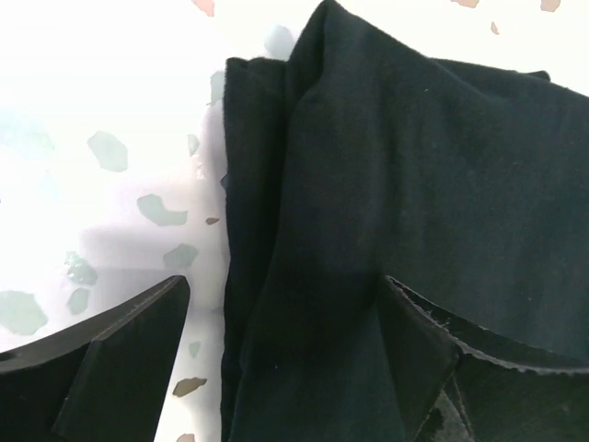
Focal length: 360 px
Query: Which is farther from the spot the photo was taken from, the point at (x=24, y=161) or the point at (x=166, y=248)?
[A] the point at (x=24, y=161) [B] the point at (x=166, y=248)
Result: [B]
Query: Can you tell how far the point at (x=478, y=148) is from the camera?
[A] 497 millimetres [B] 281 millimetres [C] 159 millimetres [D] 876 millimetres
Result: [C]
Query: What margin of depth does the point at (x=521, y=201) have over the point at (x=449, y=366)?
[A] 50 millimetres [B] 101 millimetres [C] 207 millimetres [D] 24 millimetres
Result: [B]
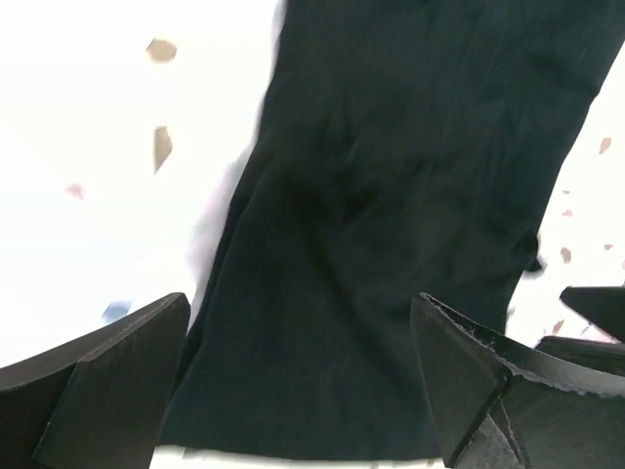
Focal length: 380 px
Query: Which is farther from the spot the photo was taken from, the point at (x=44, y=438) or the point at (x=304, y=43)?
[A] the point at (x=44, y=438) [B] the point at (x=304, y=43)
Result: [B]
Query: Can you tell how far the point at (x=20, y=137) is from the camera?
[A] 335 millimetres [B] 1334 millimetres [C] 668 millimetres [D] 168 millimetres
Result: [D]
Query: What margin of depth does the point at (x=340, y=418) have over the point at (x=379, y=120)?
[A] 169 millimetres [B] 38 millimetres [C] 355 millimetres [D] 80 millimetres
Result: [B]
